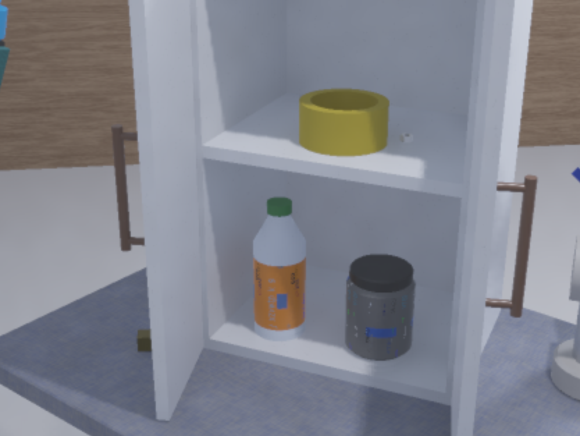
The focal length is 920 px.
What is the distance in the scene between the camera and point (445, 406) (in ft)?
3.326

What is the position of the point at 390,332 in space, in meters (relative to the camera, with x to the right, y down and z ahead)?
(0.115, 0.131, 1.051)

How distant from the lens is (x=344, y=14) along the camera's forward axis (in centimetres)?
114.5

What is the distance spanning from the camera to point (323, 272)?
50.48 inches

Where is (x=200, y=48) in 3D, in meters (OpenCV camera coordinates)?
(-0.095, -0.181, 0.982)

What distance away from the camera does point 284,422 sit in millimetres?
987

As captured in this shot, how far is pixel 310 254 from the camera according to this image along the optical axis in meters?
1.295

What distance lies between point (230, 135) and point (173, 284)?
0.193m

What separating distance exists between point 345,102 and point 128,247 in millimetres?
303

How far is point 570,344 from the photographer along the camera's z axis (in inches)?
41.94

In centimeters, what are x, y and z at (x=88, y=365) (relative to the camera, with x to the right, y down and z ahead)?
(-23.8, 17.4, 109.1)

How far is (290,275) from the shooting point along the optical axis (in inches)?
42.50

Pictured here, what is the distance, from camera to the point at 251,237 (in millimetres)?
1186

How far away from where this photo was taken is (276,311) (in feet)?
3.596
